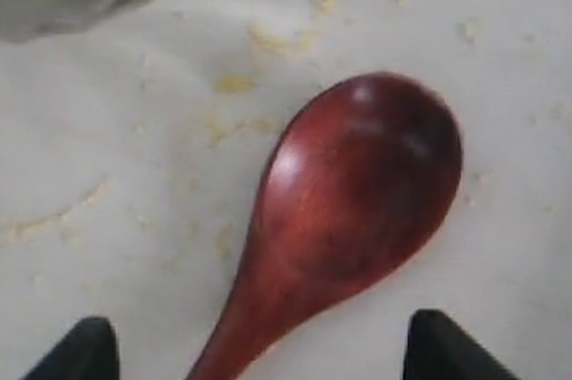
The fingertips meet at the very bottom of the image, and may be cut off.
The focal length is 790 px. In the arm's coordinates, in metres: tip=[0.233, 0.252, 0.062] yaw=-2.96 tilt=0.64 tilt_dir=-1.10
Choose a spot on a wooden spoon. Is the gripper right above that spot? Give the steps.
Wooden spoon: pixel (363, 173)
Spot straight below the gripper: (311, 370)
Offset right in the picture ≈ 0.013 m
Offset up in the picture ≈ 0.044 m
Picture right, in the arm's axes = (cos(yaw), sin(yaw)) = (cos(-2.96), sin(-2.96)) = (-0.984, -0.181)
Picture up, in the arm's axes = (-sin(yaw), cos(yaw)) = (0.181, -0.984)
Move = offset right × picture right + offset up × picture up = 0.013 × (-0.984, -0.181) + 0.044 × (0.181, -0.984) = (-0.005, -0.046) m
Target = tip + move = (0.233, 0.252) + (-0.005, -0.046) = (0.228, 0.206) m
Distance to move = √((-0.005)² + (-0.046)²) = 0.046 m
Lined up (within 0.02 m)? 0.046 ≥ 0.02, so no
